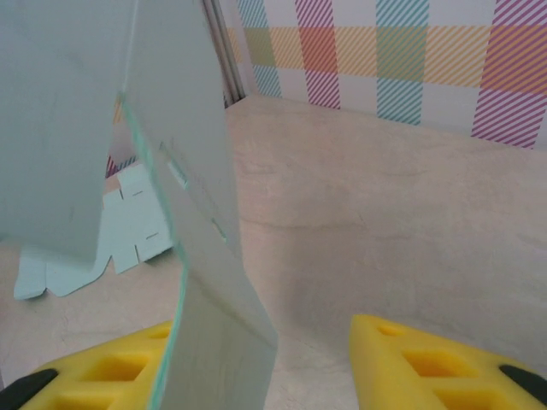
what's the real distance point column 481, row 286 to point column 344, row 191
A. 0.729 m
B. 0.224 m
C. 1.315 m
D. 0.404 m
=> B
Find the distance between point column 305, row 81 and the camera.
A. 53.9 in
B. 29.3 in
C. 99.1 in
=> B
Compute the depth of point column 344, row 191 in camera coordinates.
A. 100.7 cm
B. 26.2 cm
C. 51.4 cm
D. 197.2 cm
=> C
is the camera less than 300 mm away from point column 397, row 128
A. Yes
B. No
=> B
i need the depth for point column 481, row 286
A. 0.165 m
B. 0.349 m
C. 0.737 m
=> B
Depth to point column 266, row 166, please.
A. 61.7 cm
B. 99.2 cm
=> A
